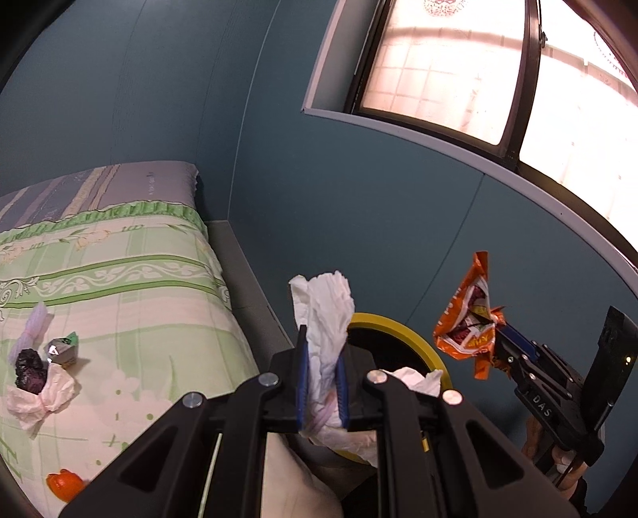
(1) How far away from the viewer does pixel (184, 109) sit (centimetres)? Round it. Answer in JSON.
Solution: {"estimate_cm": 106}
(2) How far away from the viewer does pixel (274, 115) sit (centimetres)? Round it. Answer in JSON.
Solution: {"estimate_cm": 94}
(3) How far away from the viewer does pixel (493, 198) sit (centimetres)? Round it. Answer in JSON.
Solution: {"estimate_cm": 31}
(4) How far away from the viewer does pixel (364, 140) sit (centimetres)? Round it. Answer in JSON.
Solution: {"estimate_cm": 53}
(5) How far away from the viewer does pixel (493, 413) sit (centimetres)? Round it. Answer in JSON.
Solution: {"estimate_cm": 32}
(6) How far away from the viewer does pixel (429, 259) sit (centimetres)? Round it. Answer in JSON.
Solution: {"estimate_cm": 44}
